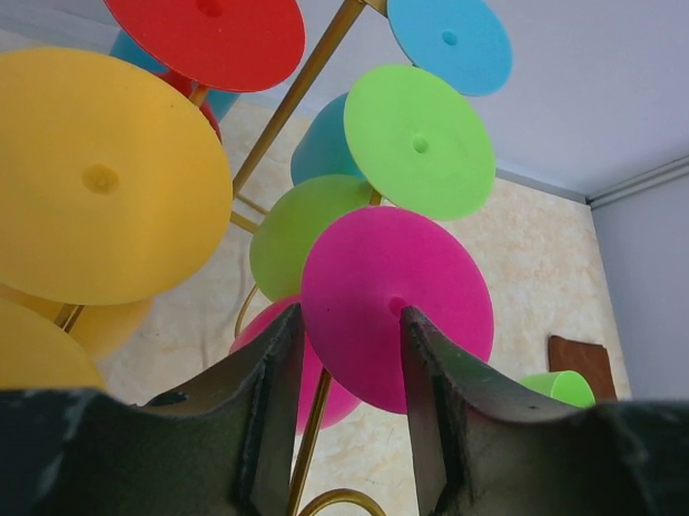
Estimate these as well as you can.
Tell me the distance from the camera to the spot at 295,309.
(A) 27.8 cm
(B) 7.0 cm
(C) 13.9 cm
(C)
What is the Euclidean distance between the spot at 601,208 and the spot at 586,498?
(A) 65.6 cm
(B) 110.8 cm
(B)
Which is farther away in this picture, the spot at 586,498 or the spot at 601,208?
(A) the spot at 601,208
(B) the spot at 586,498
(A)
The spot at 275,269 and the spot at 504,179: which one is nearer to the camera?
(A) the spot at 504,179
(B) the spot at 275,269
(B)
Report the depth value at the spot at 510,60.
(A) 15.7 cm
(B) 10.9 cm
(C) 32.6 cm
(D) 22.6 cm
(D)
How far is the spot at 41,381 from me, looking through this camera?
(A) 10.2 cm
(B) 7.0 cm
(A)
